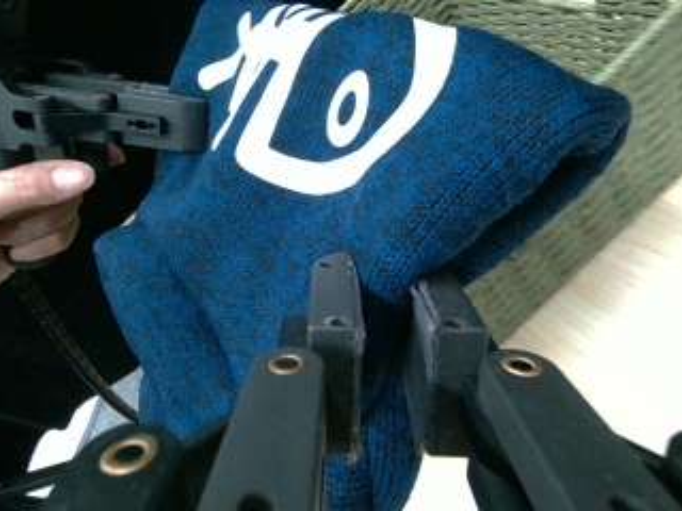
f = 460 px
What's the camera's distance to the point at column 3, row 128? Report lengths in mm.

194 mm

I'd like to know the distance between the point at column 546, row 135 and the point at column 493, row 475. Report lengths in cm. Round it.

6 cm

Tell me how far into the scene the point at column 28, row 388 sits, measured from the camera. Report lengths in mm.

1168 mm

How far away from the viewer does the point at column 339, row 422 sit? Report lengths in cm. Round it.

7 cm

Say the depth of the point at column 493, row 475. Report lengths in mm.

66 mm

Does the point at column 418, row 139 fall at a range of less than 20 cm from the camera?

yep

